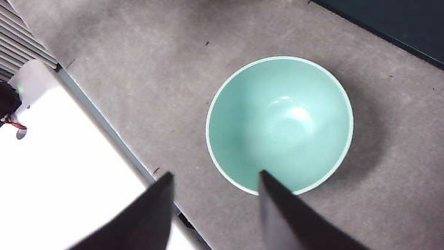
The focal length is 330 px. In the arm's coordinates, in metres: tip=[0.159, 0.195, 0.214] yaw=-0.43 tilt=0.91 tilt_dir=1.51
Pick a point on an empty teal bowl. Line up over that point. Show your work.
Empty teal bowl: at (280, 123)
Where the gripper would land: (309, 230)
Error right in the image ~ -0.015 m
Error up in the image ~ 0.097 m
Image right, in the arm's axes = (cos(yaw), sin(yaw)) = (cos(-0.43), sin(-0.43)) = (0.909, -0.417)
Image up, in the arm's axes = (-sin(yaw), cos(yaw)) = (0.417, 0.909)
Move = error right * image right + error up * image up = -0.015 * (0.909, -0.417) + 0.097 * (0.417, 0.909) = (0.027, 0.094) m
Target = tip + move = (0.159, 0.195) + (0.027, 0.094) = (0.186, 0.289) m
Distance to move = sqrt(0.027**2 + 0.094**2) = 0.098 m
Lined up before moving (within 0.02 m)? 0.098 >= 0.02, so no
